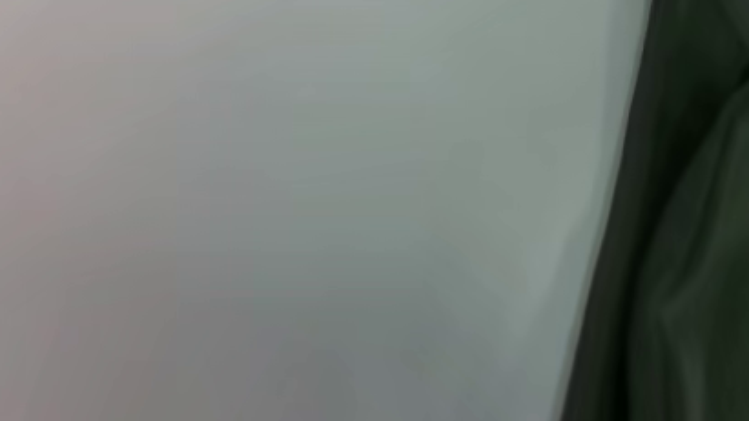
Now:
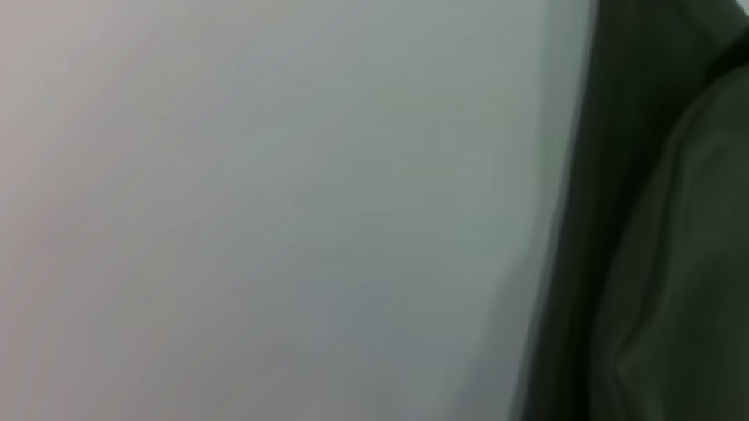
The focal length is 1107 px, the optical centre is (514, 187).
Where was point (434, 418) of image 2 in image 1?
[504, 335]
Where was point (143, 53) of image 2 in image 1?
out of view
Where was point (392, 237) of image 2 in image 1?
[480, 161]
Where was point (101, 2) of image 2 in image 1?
out of view
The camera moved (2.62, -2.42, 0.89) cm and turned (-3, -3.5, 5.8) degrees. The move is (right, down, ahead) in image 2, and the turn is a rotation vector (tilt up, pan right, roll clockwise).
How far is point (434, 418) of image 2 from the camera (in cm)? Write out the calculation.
In image 1: (504, 335)
Lens distortion: small
Corrected for the turn = (504, 335) rotated by (3, 3.5, -5.8) degrees = (583, 273)
Parallax in x = 583 − 434 = 149 px
Pixels from centre = 583 − 514 = 69 px
Depth = (focal length × move right − pixels from centre × move ahead) / parallax = (1107 × 2.62 − 69 × 0.89) / 149 = (2900.34 − 61.41) / 149 = 2838.93 / 149 = 19.1 cm
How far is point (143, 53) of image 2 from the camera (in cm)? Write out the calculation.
In image 1: out of view, so can't triangulate
Depth by eye ≈ 16.2 cm
